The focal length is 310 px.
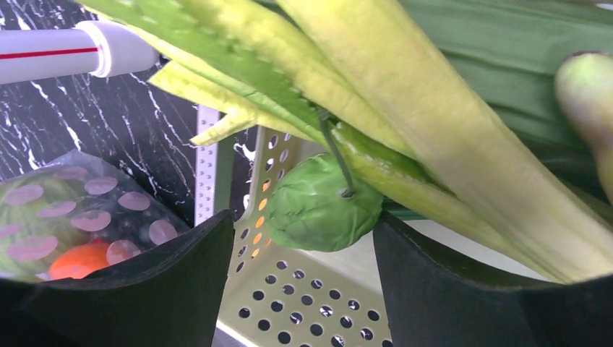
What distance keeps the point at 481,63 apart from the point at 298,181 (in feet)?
0.218

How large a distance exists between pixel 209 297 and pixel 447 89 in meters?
0.100

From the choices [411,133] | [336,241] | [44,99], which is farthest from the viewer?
[44,99]

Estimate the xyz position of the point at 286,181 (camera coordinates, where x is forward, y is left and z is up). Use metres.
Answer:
(0.119, 0.008, -0.002)

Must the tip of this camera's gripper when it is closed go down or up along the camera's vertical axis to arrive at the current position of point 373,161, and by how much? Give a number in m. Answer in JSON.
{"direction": "up", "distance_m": 0.024}

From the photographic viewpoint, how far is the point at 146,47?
8.40 inches

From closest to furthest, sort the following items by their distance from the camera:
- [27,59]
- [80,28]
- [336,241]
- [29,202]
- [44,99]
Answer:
[336,241]
[27,59]
[80,28]
[29,202]
[44,99]

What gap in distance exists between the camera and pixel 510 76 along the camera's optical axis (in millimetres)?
82

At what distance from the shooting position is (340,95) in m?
0.078

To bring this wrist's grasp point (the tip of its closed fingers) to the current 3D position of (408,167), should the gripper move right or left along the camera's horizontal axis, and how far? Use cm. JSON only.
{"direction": "right", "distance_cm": 3.3}

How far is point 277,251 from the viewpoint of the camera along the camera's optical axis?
0.241m

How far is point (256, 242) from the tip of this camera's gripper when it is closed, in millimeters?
76

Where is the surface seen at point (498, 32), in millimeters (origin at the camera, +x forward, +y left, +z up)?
(79, -49, 37)

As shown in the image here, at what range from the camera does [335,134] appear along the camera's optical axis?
0.303ft

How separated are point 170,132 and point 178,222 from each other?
8.8 centimetres

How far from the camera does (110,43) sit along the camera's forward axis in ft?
0.631

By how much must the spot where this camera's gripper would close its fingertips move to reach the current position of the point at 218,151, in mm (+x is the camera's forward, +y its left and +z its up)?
(-15, 36, 30)

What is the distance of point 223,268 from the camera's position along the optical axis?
0.416 ft

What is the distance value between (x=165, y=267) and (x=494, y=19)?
0.105 meters

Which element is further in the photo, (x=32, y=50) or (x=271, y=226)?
(x=32, y=50)

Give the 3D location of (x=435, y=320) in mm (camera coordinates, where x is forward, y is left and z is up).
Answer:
(77, -32, -36)

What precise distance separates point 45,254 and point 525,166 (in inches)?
11.15

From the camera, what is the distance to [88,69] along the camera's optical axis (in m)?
0.193

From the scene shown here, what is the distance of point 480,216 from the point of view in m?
0.095

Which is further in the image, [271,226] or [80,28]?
[80,28]

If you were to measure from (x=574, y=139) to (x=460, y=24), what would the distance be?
1.75 inches

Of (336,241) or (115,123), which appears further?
(115,123)
